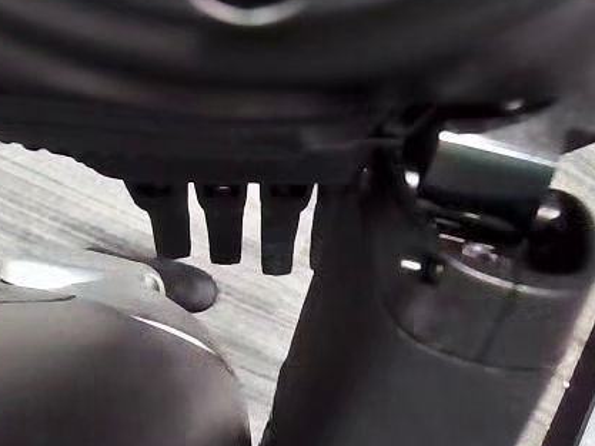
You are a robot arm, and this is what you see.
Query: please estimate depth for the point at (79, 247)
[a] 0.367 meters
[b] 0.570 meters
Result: [b] 0.570 meters
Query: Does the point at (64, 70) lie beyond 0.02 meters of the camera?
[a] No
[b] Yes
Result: [b] Yes
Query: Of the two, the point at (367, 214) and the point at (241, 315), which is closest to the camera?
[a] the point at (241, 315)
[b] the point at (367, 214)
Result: [b] the point at (367, 214)
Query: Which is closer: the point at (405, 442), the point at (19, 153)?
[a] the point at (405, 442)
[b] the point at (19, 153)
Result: [a] the point at (405, 442)
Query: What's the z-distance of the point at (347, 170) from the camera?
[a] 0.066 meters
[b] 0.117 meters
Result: [a] 0.066 meters
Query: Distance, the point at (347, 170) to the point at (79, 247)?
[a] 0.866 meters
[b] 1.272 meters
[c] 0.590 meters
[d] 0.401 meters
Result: [c] 0.590 meters
